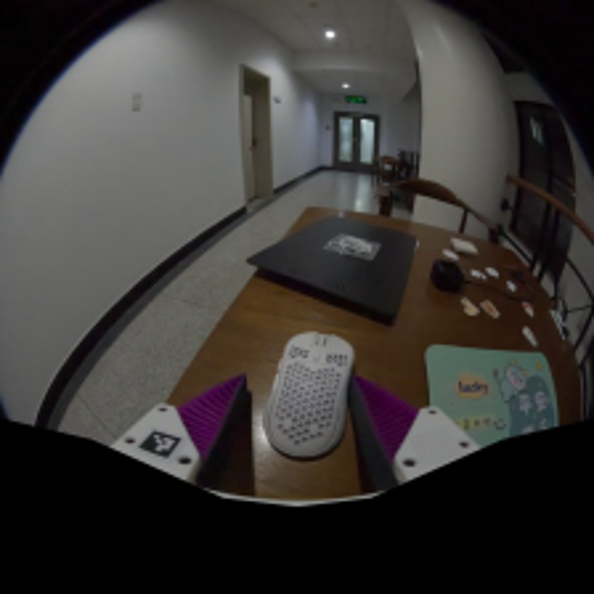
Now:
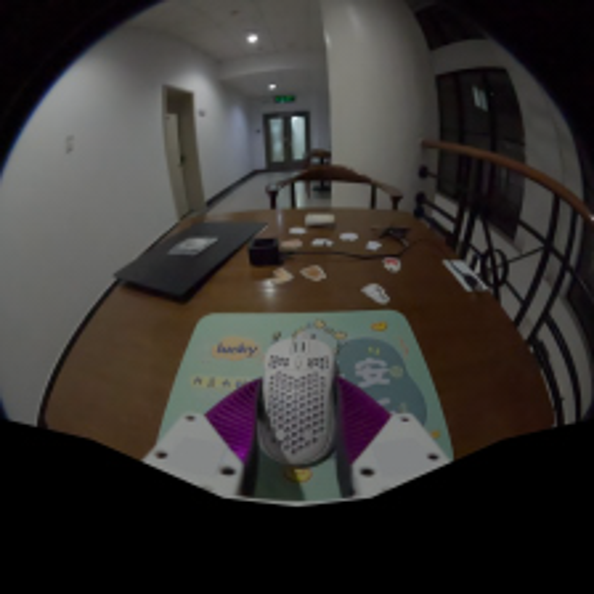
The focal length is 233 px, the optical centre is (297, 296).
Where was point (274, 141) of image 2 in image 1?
[343, 141]
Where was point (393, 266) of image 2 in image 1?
[529, 311]
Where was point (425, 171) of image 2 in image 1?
[506, 204]
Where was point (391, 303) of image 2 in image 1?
[539, 346]
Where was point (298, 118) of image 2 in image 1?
[368, 121]
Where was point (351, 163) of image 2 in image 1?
[440, 180]
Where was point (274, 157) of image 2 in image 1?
[341, 156]
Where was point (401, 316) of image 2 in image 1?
[545, 358]
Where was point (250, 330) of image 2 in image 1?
[476, 366]
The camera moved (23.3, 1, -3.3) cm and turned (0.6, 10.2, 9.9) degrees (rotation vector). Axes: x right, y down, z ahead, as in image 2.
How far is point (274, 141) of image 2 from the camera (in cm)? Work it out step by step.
Match in image 1: (343, 141)
Lens distortion: too large to triangulate
Depth ≈ 581.1 cm
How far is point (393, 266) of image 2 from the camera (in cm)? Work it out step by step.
Match in image 1: (529, 311)
Lens distortion: too large to triangulate
Depth ≈ 36.9 cm
